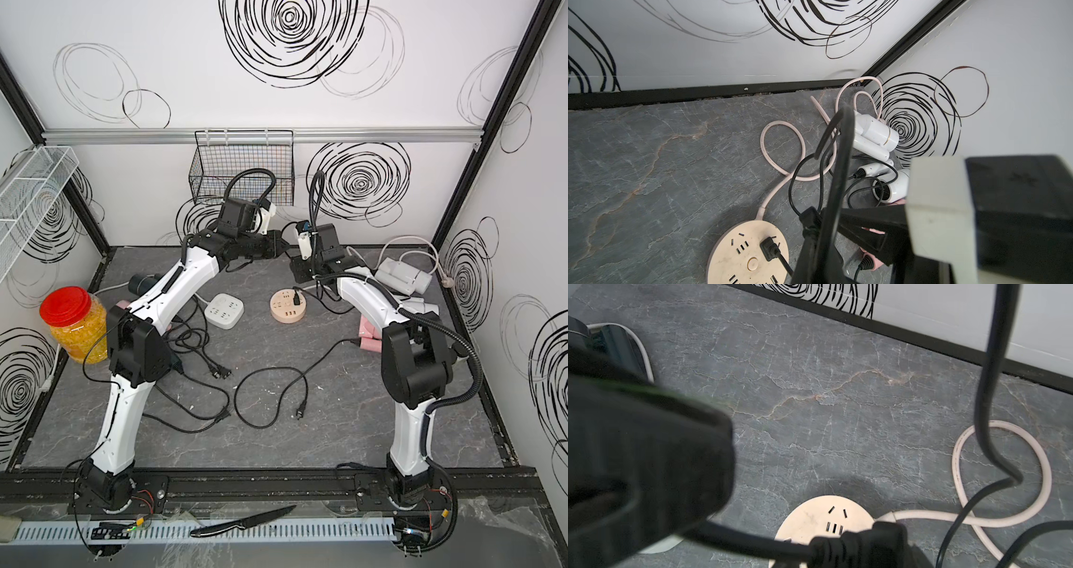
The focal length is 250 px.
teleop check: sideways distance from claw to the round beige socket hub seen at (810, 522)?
41 mm to the left
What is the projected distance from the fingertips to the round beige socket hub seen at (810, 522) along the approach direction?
108 mm
